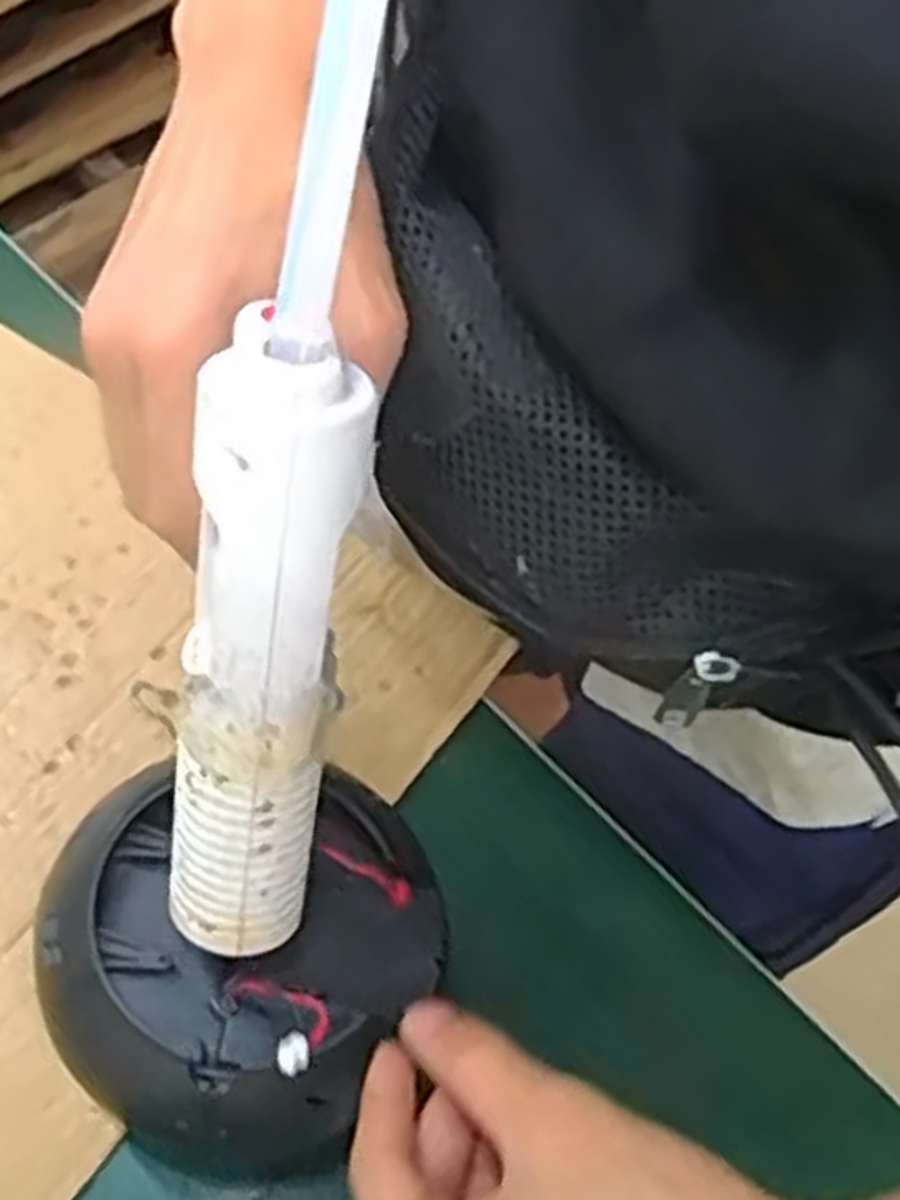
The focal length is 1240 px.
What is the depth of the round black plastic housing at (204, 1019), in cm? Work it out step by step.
Edge pixels: (169, 759), (171, 1165)
True size ≈ 12.6 cm
Apparent size = √((171 − 169)² + (1165 − 759)²) = 406 px
Distance from the camera = focal length × true size / apparent size = 1240 × 12.6 / 406 = 38.5 cm
